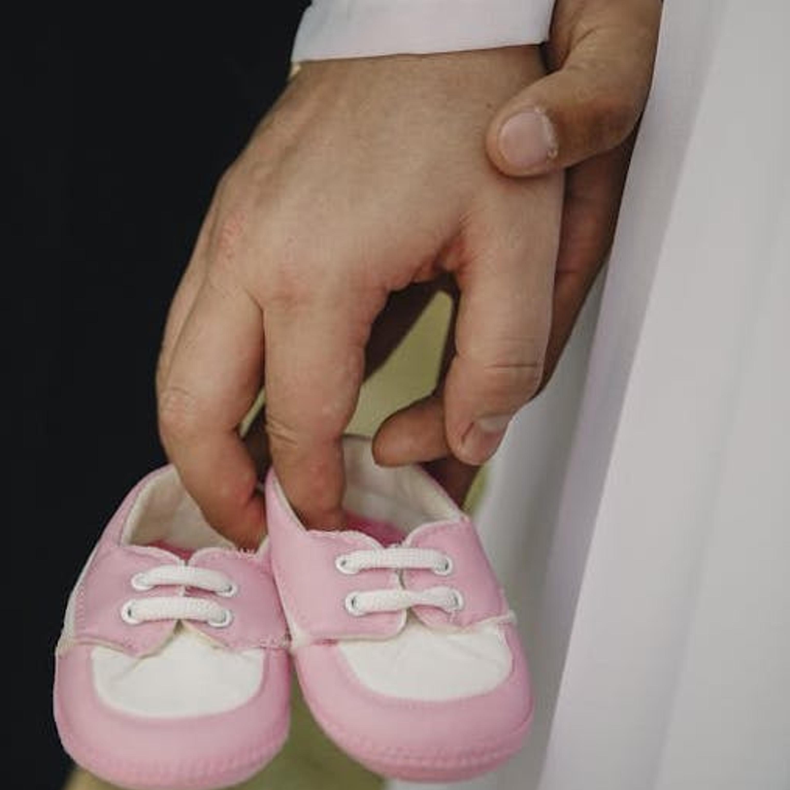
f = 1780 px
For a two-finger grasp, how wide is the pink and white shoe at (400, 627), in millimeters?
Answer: It measures about 49 mm.
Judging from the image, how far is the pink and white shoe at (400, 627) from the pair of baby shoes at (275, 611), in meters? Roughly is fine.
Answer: They're about 0.03 m apart.
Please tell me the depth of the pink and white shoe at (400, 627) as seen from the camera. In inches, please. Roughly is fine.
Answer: It's about 16 in away.
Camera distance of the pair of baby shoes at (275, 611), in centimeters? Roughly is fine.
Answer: Looks like 41 cm.
